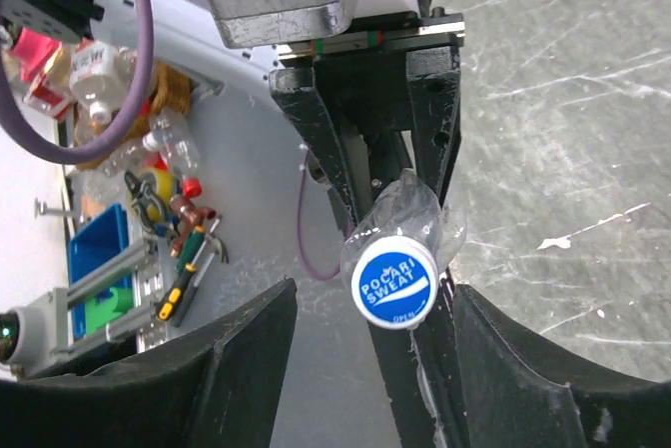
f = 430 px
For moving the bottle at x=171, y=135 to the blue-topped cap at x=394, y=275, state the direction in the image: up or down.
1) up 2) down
2

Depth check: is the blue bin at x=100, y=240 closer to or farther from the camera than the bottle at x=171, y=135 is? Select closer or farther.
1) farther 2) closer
1

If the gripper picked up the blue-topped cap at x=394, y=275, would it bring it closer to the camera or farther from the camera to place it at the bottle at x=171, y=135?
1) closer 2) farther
2

